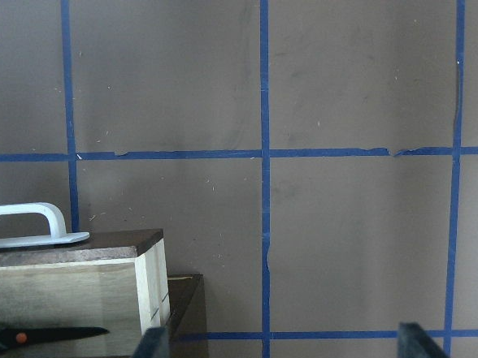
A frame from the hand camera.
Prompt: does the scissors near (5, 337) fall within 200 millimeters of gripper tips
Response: no

